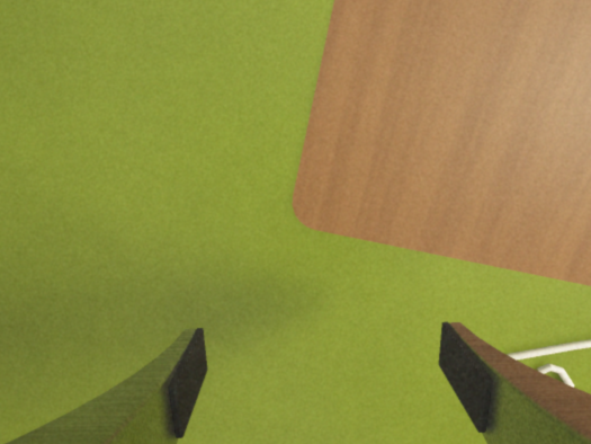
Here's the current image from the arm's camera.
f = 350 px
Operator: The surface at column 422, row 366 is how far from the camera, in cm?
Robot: about 16.6 centimeters
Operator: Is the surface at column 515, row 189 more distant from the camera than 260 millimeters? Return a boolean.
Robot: false
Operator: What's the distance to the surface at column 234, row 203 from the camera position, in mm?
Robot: about 141 millimeters
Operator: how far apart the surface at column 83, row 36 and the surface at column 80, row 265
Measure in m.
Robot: about 0.091 meters
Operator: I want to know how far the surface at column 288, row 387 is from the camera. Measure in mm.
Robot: about 172 millimeters
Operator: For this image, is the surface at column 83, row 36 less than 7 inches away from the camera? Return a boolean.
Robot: true
